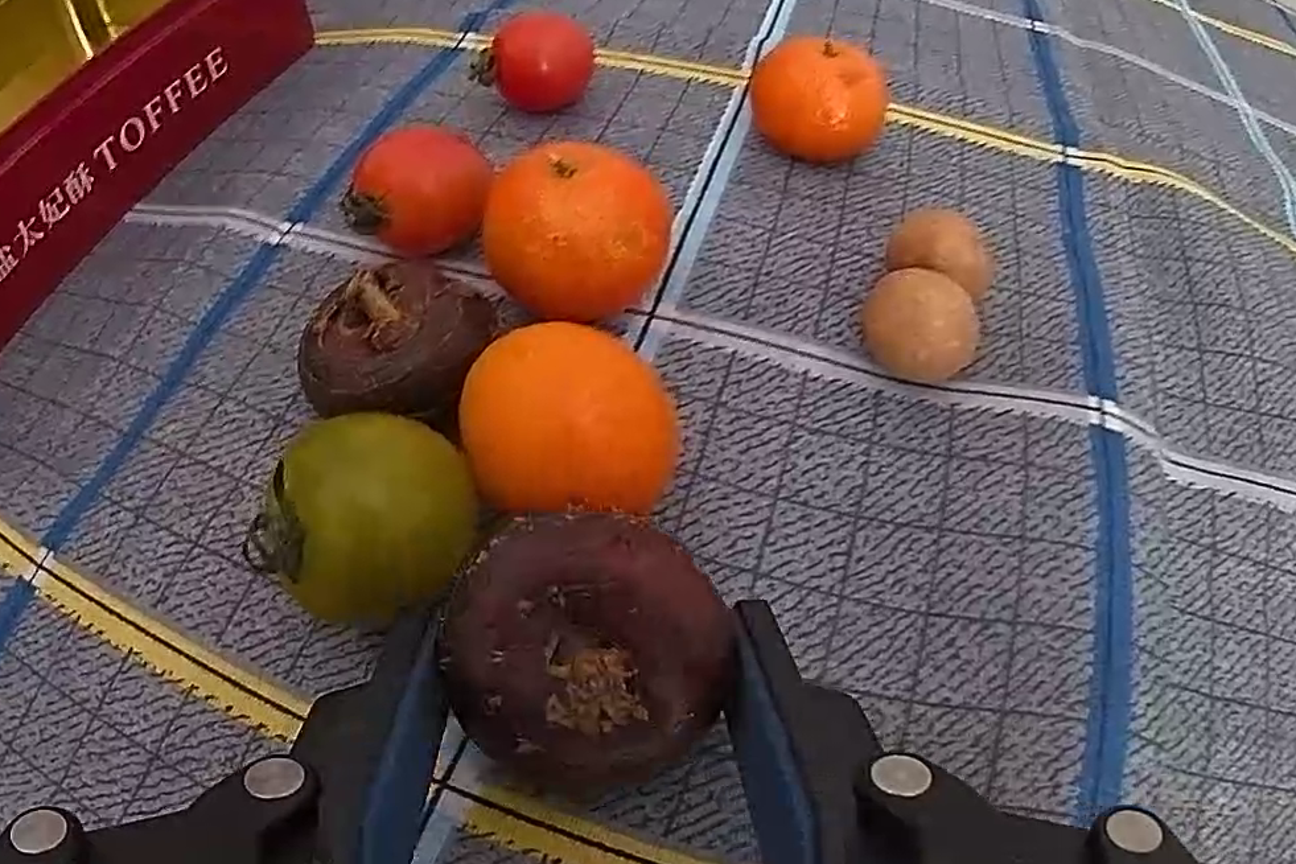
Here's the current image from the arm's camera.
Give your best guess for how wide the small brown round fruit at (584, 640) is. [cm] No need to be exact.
About 4 cm
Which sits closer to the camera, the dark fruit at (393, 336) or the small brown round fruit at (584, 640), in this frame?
The small brown round fruit
